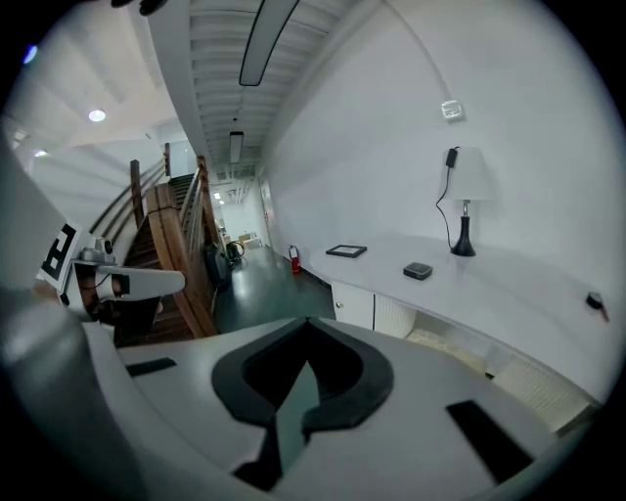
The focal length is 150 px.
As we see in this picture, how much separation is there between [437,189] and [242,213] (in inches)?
174.01

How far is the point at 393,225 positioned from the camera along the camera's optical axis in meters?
0.82

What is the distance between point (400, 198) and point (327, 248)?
3.103 feet

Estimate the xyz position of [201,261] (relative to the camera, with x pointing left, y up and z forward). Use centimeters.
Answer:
(139.6, -19.0, 161.4)

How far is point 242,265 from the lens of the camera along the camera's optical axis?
3142mm

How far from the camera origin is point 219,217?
388.2 centimetres

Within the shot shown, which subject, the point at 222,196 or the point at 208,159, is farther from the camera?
the point at 222,196

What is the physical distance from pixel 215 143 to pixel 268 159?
43.64 inches

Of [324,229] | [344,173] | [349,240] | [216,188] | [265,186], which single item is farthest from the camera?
[216,188]

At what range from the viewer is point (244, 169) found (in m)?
3.65

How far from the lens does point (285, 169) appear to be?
202.3 centimetres

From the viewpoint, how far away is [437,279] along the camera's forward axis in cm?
32.2

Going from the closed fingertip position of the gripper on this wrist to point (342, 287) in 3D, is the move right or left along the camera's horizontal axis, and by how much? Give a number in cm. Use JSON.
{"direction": "right", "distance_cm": 12.4}

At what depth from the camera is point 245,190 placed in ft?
12.96

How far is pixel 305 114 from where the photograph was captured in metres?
1.23

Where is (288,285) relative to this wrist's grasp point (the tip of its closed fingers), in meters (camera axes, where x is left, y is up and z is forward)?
(0.342, -0.502, 1.970)

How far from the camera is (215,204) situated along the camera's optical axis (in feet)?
12.31

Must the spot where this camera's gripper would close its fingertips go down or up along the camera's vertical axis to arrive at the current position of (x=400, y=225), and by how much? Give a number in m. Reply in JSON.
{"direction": "up", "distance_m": 0.176}

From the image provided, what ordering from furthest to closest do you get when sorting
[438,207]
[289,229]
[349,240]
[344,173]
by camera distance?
[289,229] > [349,240] > [344,173] > [438,207]

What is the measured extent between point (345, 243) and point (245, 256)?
3296mm

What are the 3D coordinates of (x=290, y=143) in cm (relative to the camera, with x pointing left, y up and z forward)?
(27.3, 133.2, 166.4)

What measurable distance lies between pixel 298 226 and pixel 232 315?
143.4 centimetres

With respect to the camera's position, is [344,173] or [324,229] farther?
[324,229]

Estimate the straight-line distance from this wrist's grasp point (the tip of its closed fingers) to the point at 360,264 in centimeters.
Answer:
44.5

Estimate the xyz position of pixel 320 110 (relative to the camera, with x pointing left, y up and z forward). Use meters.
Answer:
(-0.072, 1.221, 1.038)

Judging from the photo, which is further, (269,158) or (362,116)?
(269,158)

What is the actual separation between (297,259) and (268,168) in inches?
76.43
